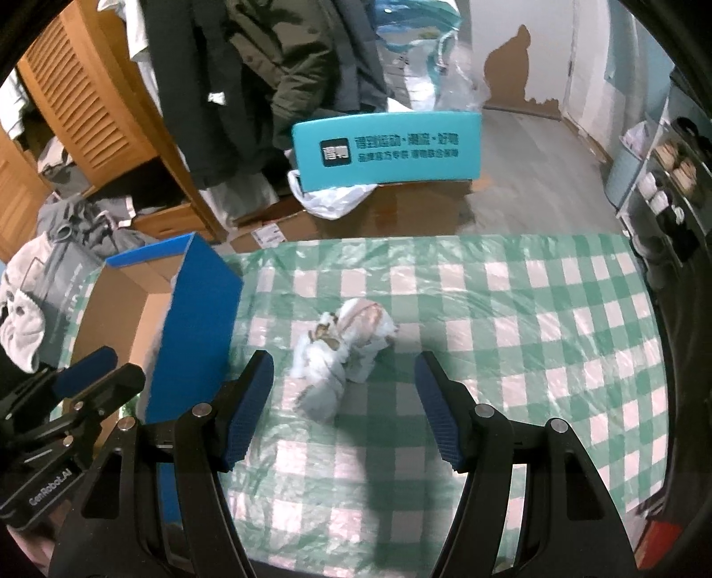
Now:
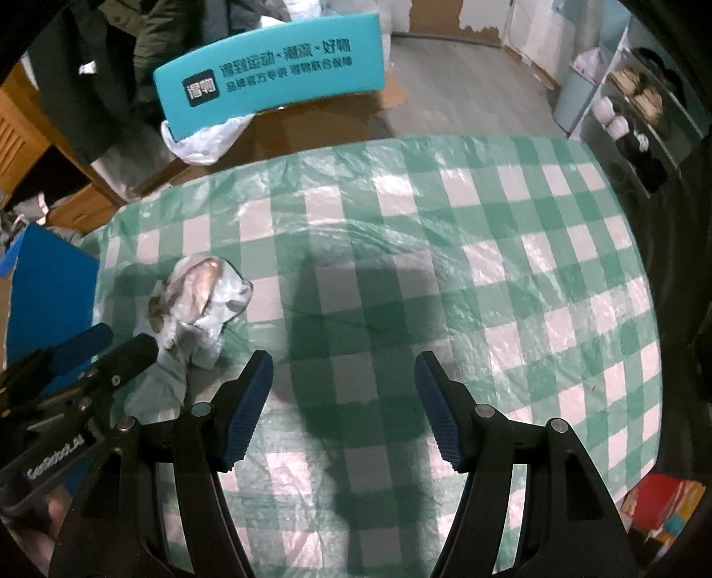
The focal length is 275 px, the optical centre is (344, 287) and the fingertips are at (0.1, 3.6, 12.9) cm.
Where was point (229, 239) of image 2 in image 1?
[382, 291]
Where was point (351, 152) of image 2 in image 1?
[472, 242]
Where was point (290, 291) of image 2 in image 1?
[427, 334]
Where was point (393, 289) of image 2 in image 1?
[491, 340]
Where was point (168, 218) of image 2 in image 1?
[326, 264]
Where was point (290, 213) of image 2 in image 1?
[429, 280]
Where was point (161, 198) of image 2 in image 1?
[319, 246]
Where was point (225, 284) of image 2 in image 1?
[384, 324]
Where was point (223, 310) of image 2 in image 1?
[381, 341]
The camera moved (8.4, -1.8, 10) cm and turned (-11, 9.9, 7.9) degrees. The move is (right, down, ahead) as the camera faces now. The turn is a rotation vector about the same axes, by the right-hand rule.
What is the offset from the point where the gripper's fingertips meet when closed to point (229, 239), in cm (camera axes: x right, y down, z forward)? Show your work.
Match in image 1: (382, 291)
Lens distortion: too large to triangulate
Depth ~ 22.0 cm
Right of the camera ~ -9.9 cm
Down from the camera ~ -4.1 cm
Offset = (right, down, depth) - fingertips = (-9.9, -4.1, 22.0) - (0.1, 3.6, 12.9) = (-10.0, -7.7, 9.1) cm
Between the fingers? no
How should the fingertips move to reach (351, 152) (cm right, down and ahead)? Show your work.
Match in image 1: (472, 242)
Lens distortion: too large to triangulate
Depth ~ 21.8 cm
Right of the camera ~ 0.6 cm
Down from the camera ~ -11.7 cm
Offset = (right, down, depth) - fingertips = (0.6, -11.7, 21.8) - (0.1, 3.6, 12.9) = (0.5, -15.3, 8.9) cm
Between the fingers? no
